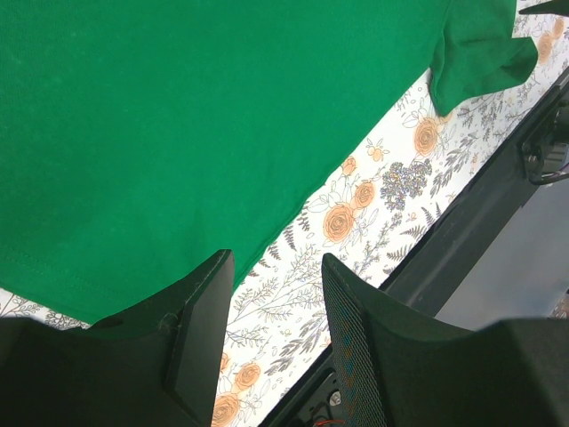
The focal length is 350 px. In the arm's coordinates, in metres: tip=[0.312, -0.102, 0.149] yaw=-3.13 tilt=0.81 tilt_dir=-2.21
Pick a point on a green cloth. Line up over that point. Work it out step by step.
Green cloth: at (172, 129)
Spot straight below the gripper: (180, 201)
Offset right in the image ≈ -0.002 m
Offset up in the image ≈ 0.052 m
Image right, in the arm's axes = (cos(yaw), sin(yaw)) = (cos(-3.13), sin(-3.13)) = (-1.000, -0.012)
Image up, in the arm's axes = (-sin(yaw), cos(yaw)) = (0.012, -1.000)
Move = offset right × image right + offset up × image up = -0.002 × (-1.000, -0.012) + 0.052 × (0.012, -1.000) = (0.003, -0.052) m
New position = tip + move = (0.312, -0.102) + (0.003, -0.052) = (0.315, -0.154) m
Distance to move = √(0.003² + (-0.052)²) = 0.052 m
Lined up to begin with (within 0.02 m)? 0.052 ≥ 0.02, so no
